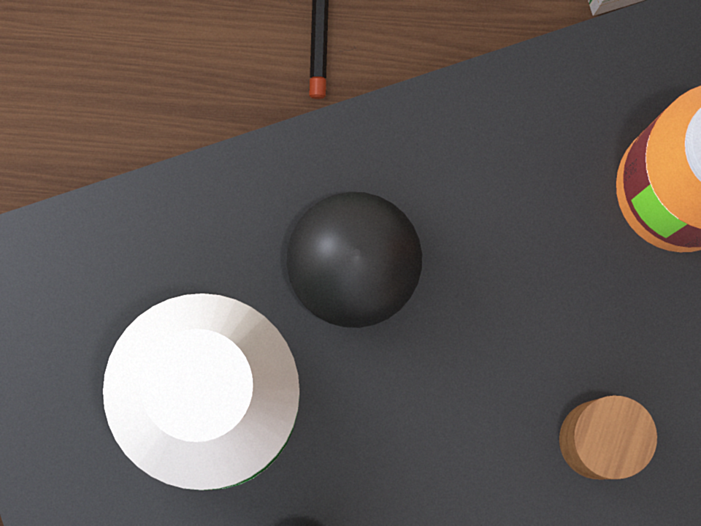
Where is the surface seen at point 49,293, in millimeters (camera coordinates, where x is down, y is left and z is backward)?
(10, 97, -703)

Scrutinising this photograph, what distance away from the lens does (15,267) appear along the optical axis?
0.70 metres

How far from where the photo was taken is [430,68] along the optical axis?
1.07 metres

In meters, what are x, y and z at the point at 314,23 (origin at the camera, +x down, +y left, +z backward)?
(-0.117, 0.018, -1.068)

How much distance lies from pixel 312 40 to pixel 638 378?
40.6 centimetres

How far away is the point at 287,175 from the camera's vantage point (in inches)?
27.93

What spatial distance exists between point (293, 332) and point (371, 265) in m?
0.05

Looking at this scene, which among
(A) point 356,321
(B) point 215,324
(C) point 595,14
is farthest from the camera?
(C) point 595,14

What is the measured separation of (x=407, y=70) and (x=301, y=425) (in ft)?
1.32

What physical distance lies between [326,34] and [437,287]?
15.08 inches

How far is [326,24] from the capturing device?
1.07 meters

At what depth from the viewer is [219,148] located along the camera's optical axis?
0.71 meters

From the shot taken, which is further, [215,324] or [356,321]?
[356,321]

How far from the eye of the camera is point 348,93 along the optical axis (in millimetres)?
1071

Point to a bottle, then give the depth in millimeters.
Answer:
(201,392), 581 millimeters

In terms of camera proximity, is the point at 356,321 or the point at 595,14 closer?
the point at 356,321

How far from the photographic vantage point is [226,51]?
1072mm

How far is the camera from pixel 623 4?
1072 millimetres
